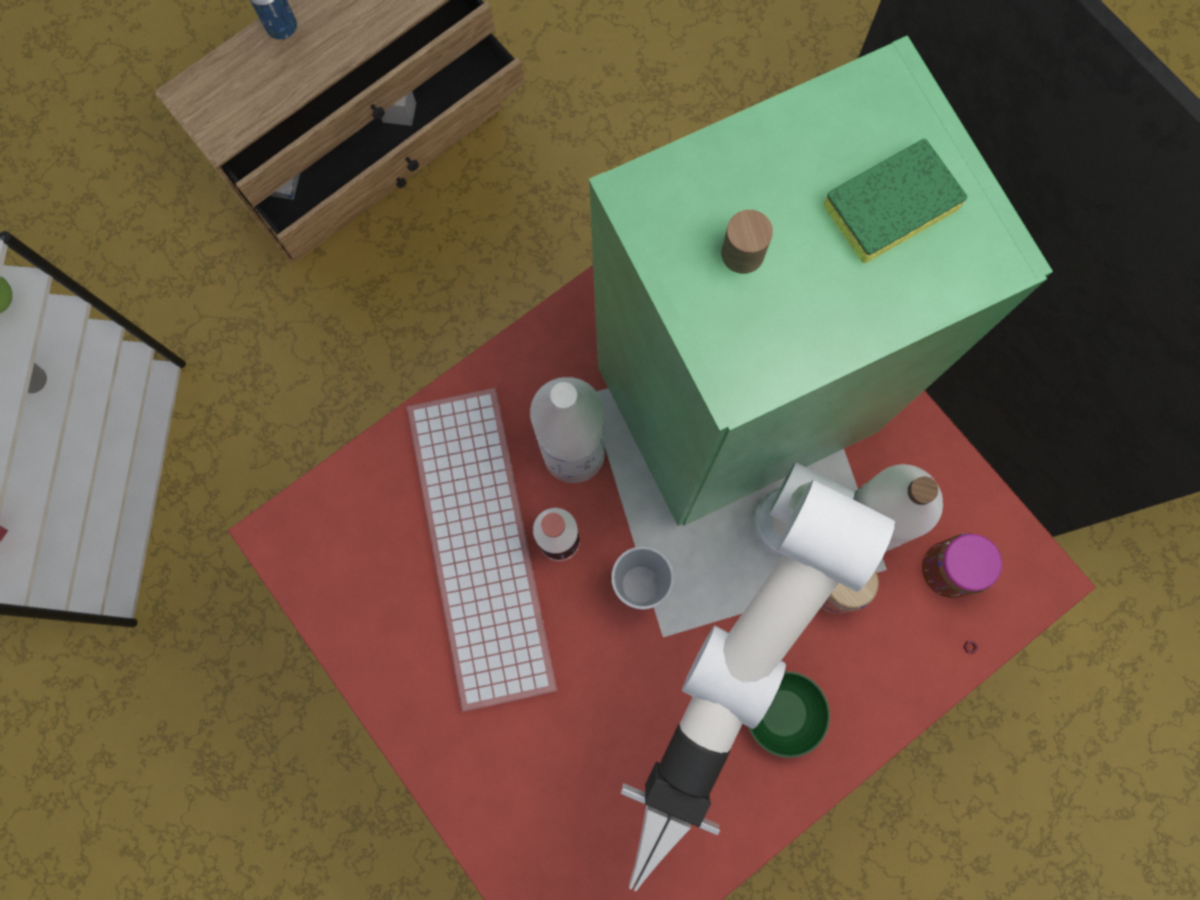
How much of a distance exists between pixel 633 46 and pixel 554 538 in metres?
1.78

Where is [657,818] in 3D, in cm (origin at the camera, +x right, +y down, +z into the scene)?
(5.9, 37.7, 105.4)

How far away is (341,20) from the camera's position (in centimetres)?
212.9

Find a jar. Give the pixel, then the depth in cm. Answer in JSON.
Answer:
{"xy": [961, 565], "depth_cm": 132.9}

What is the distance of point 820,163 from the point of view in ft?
3.04

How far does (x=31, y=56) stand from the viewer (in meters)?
2.67

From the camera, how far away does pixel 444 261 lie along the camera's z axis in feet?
8.32

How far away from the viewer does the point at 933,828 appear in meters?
2.24

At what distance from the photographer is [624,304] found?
104.3 cm

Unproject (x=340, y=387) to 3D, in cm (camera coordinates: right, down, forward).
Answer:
(-62.2, -15.0, 247.2)

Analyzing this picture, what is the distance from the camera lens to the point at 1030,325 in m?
1.64

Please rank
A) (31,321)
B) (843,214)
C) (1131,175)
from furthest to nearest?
(31,321), (1131,175), (843,214)

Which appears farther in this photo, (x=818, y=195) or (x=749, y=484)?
(x=749, y=484)

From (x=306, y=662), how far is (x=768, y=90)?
5.897 feet

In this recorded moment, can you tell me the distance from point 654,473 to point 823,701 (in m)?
0.38

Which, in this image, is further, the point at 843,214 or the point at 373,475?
the point at 373,475

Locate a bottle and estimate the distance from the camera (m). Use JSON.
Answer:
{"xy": [556, 534], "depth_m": 1.282}

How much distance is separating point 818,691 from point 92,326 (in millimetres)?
1700

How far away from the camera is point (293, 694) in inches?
91.39
